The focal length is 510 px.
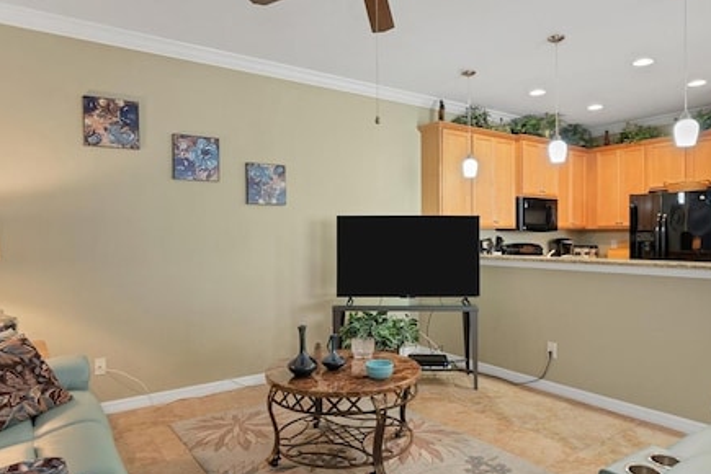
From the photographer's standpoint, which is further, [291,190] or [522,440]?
[291,190]

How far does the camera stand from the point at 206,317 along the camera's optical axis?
4.12m

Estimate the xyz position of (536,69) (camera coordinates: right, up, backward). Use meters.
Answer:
(1.60, 1.47, -4.38)

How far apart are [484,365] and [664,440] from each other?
173cm

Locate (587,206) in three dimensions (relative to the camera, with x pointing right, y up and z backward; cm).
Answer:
(307, 40, -652)

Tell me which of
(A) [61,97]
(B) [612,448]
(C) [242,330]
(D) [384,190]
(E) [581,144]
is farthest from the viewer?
(E) [581,144]

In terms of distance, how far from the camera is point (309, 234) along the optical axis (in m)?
4.62

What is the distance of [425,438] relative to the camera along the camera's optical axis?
10.1 feet

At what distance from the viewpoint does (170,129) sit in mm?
3974

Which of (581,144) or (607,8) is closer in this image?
(607,8)

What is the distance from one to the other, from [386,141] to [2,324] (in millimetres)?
3440

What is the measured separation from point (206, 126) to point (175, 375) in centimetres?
195

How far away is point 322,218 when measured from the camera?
185 inches

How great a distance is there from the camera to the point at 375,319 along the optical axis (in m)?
4.52

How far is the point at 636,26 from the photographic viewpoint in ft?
11.3

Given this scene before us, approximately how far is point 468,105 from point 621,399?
3379 mm

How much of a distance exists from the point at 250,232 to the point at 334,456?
2078mm

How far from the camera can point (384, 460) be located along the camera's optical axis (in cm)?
281

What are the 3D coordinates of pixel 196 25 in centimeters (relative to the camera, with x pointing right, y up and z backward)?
(-108, 146, -361)

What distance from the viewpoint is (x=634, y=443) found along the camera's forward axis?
2929 millimetres

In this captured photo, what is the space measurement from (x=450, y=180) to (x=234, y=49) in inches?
94.8

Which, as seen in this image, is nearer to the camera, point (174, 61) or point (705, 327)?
point (705, 327)

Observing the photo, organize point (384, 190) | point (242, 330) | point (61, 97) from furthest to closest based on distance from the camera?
1. point (384, 190)
2. point (242, 330)
3. point (61, 97)
